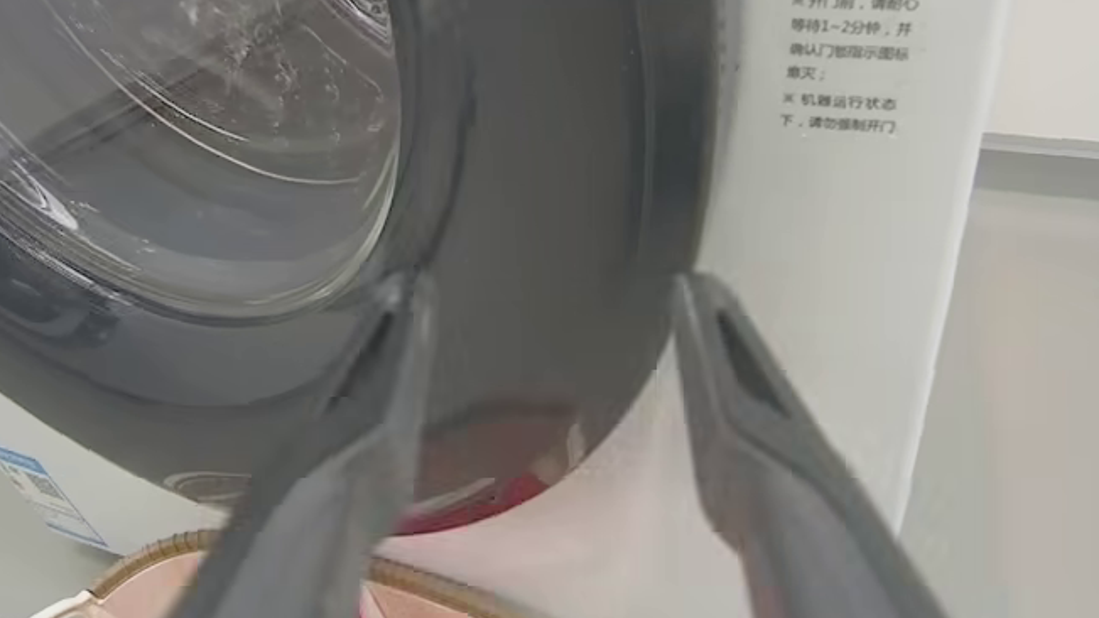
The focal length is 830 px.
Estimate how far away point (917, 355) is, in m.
0.243
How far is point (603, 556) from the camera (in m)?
0.357
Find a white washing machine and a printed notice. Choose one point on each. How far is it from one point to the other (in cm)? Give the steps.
White washing machine: at (37, 4), depth ≈ 35.5 cm
Printed notice: at (855, 7), depth ≈ 19.2 cm
Offset in the image plane ≈ 29.0 cm
Depth offset = 35.5 - 19.2 = 16.3 cm
Straight-line distance = √(offset in the image plane² + depth offset²) = √(29.0² + 16.3²) = 33.3 cm
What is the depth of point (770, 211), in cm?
23.0
